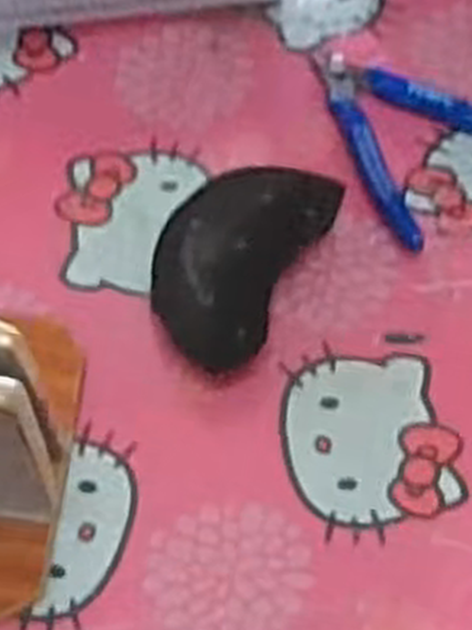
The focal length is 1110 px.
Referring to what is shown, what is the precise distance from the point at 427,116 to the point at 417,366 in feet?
0.442

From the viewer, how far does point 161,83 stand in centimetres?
57.1

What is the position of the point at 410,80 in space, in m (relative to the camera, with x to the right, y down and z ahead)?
(0.085, -0.113, 0.560)

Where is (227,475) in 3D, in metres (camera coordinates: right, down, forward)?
(-0.004, 0.068, 0.469)

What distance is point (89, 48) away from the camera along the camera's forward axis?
0.583m

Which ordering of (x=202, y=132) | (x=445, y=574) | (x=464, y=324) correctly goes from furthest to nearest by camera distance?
(x=202, y=132), (x=464, y=324), (x=445, y=574)

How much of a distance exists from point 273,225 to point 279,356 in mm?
57

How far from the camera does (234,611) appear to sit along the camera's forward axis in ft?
1.442

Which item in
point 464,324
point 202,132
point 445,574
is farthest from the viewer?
point 202,132

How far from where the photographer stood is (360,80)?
56.5 cm

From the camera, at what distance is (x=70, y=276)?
51.7 centimetres

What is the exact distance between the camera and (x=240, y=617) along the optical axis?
43.9 centimetres

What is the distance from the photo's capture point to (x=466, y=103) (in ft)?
1.821

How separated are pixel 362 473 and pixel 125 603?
0.373 feet

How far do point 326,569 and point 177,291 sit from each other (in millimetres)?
138

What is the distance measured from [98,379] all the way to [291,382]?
3.34 inches

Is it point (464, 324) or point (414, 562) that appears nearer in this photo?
point (414, 562)

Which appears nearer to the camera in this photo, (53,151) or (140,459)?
(140,459)

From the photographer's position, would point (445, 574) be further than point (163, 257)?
No

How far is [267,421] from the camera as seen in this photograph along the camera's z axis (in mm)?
481

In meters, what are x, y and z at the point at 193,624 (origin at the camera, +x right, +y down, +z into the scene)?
(-0.017, 0.124, 0.437)

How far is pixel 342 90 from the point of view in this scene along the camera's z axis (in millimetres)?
565

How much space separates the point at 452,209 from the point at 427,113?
0.053m
